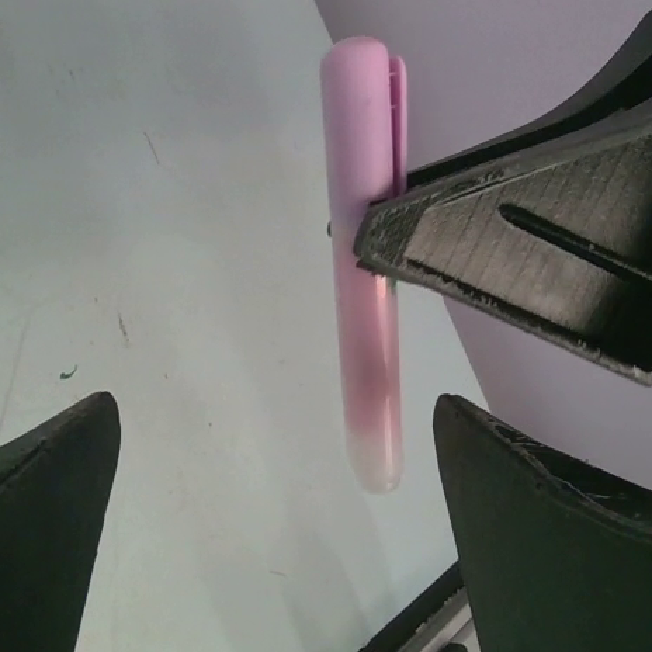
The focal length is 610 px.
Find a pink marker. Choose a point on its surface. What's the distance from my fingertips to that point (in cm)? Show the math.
Where the fingertips would meet: at (272, 411), depth ≈ 14.9 cm
Pink marker: at (364, 76), depth ≈ 13.7 cm
Ahead = object depth - fingertip depth = 13.7 - 14.9 = -1.2 cm
Right of the fingertips ≈ 2.1 cm
Down from the fingertips ≈ -7.8 cm
Total distance = √(ahead² + right² + down²) = √((-1.2)² + 2.1² + (-7.8)²) = 8.2 cm
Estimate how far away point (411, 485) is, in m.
0.497
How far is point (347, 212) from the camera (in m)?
0.148
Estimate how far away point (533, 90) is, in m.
0.518
